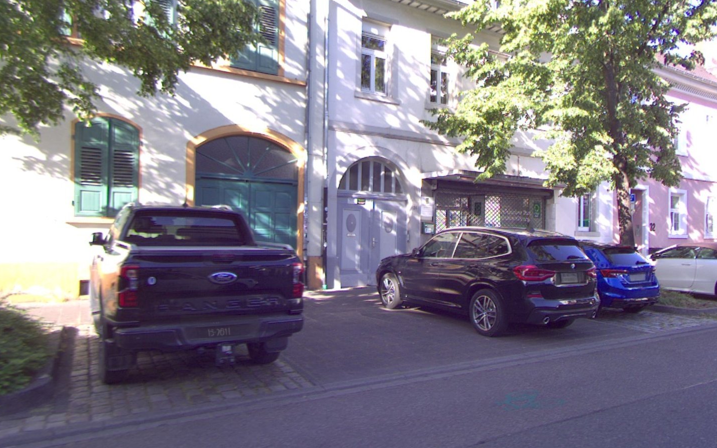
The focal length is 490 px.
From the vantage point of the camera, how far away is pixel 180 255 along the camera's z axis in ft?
14.9

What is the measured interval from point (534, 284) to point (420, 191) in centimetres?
778

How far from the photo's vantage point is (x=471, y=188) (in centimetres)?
1564

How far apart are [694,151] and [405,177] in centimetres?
1632

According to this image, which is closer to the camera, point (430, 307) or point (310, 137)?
point (430, 307)

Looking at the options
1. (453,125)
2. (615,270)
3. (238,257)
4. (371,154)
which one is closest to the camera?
(238,257)

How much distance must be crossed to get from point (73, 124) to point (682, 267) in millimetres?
14884

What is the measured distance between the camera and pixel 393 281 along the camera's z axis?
9.89 meters

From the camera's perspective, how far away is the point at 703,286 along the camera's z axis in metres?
12.2

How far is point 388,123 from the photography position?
14143 millimetres

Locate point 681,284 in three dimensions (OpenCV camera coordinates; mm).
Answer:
(8486, 1536, 12649)

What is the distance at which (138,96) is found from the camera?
36.0 feet

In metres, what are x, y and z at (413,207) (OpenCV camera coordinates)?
(1.65, -0.49, 14.57)

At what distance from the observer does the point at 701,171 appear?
74.2 ft

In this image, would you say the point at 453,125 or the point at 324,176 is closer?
the point at 453,125

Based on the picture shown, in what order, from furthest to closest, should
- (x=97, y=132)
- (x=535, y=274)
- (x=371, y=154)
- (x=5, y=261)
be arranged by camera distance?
(x=371, y=154) > (x=97, y=132) > (x=5, y=261) > (x=535, y=274)

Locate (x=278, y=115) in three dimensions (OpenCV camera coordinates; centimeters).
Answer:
(-202, -263, 1251)

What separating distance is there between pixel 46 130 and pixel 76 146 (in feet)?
1.93

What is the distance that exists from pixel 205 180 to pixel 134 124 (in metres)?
1.94

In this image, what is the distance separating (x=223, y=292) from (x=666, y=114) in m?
13.0

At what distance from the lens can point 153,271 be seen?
4.32 m

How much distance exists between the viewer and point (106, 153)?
1065 centimetres

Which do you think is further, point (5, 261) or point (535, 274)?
point (5, 261)
